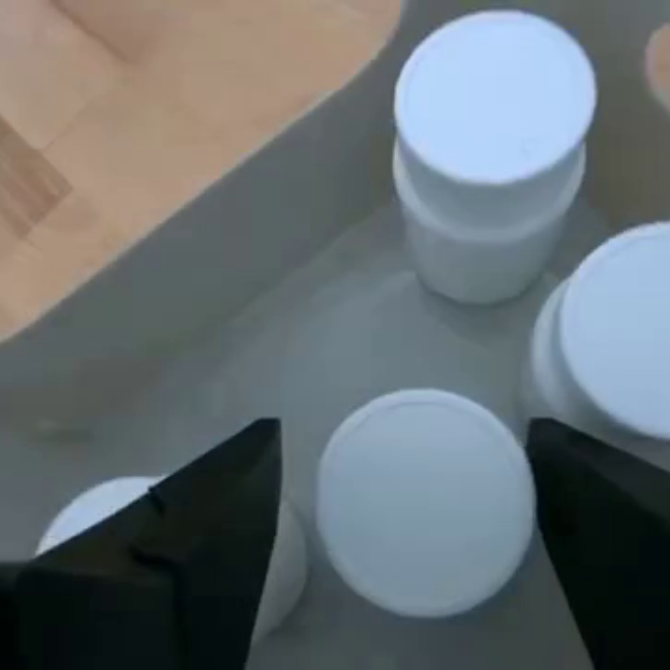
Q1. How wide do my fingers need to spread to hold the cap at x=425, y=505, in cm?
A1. 3.3cm

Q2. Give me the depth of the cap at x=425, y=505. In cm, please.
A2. 9.3cm

